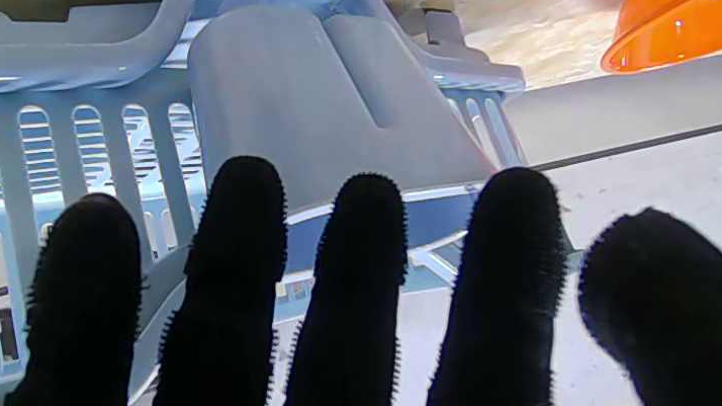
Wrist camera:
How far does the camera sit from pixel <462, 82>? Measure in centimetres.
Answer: 35.3 cm or so.
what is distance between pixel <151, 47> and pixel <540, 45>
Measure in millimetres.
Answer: I'd say 410 mm.
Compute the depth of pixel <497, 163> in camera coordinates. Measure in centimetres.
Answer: Close to 36.1 cm.
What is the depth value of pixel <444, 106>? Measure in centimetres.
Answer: Roughly 24.3 cm from the viewpoint.
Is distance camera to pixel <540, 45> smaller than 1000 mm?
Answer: Yes.
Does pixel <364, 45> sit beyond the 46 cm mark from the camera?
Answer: No.
